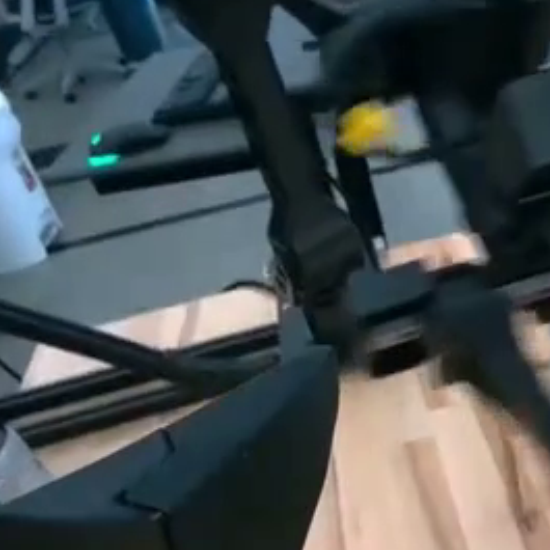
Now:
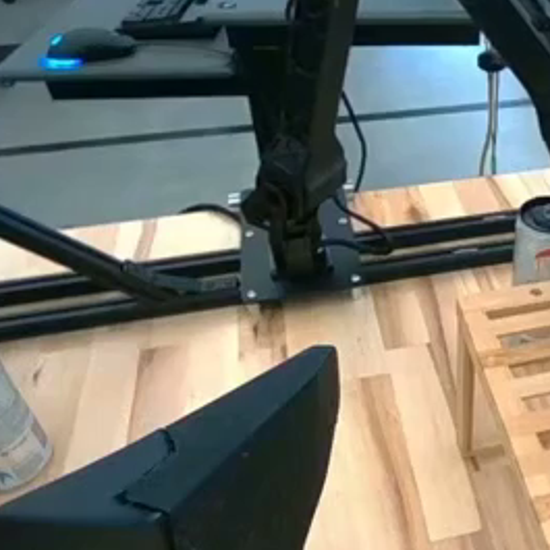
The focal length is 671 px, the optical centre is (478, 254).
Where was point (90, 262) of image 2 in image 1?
[129, 355]
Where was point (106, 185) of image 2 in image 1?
[169, 263]
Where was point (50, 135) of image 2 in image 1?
[114, 222]
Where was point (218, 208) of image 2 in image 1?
[256, 283]
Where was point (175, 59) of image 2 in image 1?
[204, 140]
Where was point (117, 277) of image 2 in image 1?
[157, 366]
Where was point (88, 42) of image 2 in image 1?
[125, 136]
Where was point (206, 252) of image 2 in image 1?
[246, 329]
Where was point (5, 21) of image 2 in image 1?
[67, 121]
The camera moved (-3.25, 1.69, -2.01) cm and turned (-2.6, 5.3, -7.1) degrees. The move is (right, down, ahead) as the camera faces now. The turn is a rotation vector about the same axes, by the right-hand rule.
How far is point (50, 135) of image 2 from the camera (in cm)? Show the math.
In image 1: (114, 222)
Lens distortion: too large to triangulate
Depth ≈ 263.2 cm
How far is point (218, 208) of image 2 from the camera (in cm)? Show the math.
In image 1: (256, 283)
Lens distortion: small
Without the rotation = (256, 283) rotated by (2.6, -5.3, 7.1) degrees = (185, 220)
Parallax in x = 185 − 218 = -33 px
Pixels from centre = 185 − 478 = -293 px
Depth = (focal length × move right − pixels from centre × move ahead) / parallax = (671 × (-3.25) − (-293) × (-2.01)) / (-33) = (-2180.75 − 588.93) / (-33) = -2769.68 / (-33) = 83.9 cm
